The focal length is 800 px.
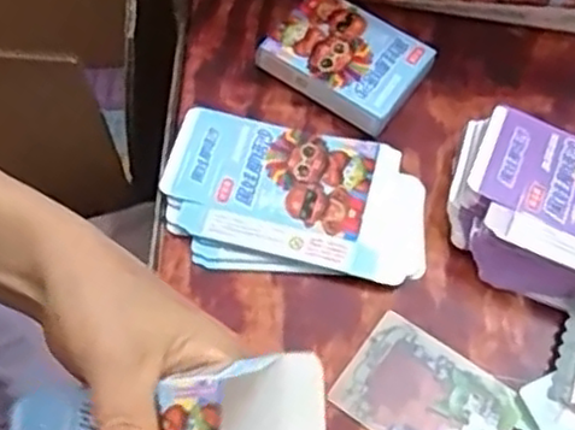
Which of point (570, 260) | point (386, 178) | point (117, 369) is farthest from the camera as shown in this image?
point (386, 178)

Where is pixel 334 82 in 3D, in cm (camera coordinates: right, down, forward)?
(2.9, -8.1, 49.0)

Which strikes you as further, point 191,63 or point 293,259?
point 191,63

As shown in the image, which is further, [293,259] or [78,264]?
[293,259]

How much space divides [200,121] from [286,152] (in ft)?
0.187

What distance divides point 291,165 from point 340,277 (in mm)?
74

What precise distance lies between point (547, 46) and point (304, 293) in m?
0.240

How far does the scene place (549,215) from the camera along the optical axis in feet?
1.427

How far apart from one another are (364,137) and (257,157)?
69mm

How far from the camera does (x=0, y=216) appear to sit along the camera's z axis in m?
0.346

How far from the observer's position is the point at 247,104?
506mm

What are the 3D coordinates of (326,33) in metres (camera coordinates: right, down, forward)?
(0.024, -0.115, 0.507)

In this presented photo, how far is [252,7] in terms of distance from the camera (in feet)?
1.769

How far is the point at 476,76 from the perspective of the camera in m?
0.524

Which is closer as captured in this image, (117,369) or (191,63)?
(117,369)

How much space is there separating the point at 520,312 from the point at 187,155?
8.38 inches

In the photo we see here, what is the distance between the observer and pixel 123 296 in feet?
1.036

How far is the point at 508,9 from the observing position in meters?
0.521

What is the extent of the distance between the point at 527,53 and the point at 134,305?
34.0cm

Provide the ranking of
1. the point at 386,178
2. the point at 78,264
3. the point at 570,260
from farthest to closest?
the point at 386,178 → the point at 570,260 → the point at 78,264

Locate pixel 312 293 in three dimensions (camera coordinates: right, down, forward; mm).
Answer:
(14, 45, 455)

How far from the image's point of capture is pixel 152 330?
311 mm

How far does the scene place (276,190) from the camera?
46.8 centimetres
